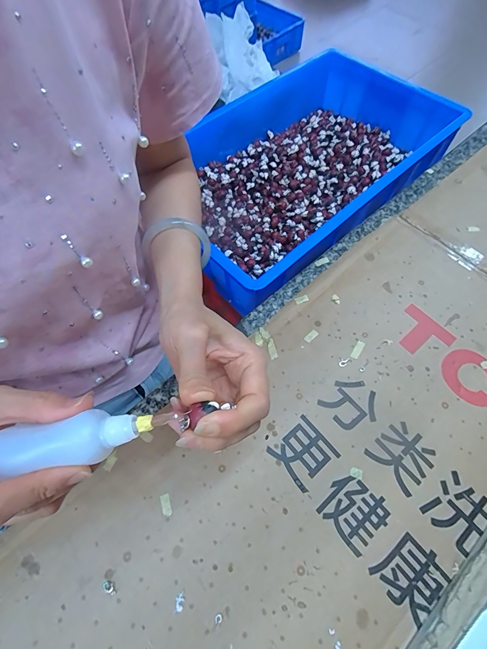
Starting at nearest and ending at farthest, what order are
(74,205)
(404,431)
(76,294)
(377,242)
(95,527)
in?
(74,205) → (76,294) → (95,527) → (404,431) → (377,242)

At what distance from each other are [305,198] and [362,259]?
1.366ft

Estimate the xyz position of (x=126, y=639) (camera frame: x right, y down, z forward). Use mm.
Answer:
(-88, 237, 246)

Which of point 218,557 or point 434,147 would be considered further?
point 434,147

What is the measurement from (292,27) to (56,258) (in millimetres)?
2742

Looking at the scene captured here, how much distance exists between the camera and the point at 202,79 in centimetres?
28.2

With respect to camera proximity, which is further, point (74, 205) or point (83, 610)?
point (83, 610)

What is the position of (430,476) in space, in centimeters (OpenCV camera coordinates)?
(16.7, 13.6, 29.2)

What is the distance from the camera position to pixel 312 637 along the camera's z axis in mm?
245

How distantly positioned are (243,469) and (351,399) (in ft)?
0.406

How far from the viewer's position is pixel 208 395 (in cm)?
19.4

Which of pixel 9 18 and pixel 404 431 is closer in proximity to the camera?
pixel 9 18

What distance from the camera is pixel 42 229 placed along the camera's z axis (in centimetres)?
20.3

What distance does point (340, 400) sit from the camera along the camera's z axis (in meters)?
0.322

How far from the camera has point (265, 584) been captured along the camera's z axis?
259mm

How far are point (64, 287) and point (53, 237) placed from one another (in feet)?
0.128

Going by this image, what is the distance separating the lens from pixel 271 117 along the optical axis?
85.5 centimetres

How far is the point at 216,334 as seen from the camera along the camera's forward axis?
232 mm

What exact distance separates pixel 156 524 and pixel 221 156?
79.5 cm

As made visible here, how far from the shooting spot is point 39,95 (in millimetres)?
171

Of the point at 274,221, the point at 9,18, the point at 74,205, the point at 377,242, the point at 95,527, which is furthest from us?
the point at 274,221

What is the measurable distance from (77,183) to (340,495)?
314 mm

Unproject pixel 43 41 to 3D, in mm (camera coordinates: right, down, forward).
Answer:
(-100, -141, 163)
